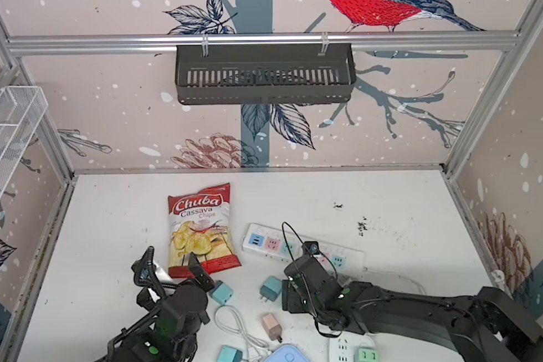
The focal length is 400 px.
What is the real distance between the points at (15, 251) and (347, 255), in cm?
83.3
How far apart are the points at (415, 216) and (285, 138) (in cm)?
42.9
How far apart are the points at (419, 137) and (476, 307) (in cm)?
79.9
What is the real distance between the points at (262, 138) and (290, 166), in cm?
13.1
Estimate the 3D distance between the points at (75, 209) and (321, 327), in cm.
74.8
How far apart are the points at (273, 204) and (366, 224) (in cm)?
26.0
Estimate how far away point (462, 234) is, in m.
1.09
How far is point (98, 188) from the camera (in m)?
1.20
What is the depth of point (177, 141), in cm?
120.7
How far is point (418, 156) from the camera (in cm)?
124.2
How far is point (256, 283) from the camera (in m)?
0.98
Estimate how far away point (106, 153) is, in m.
1.23
